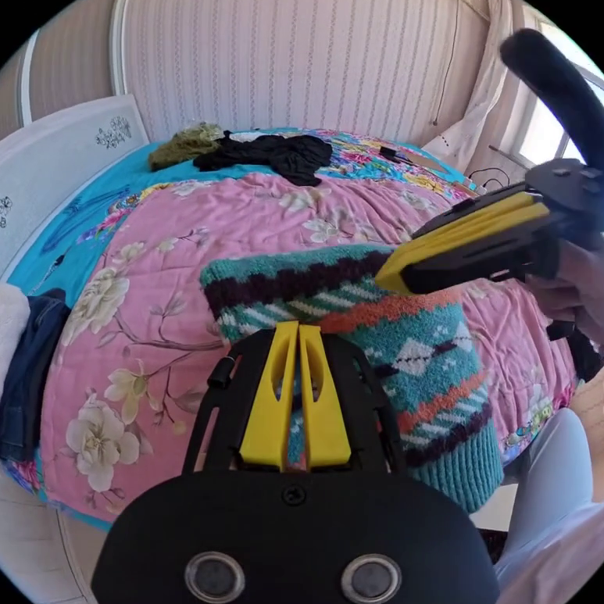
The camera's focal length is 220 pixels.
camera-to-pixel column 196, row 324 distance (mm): 288
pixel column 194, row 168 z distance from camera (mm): 753
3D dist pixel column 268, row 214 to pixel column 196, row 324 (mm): 326
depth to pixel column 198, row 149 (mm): 864
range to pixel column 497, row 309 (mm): 375
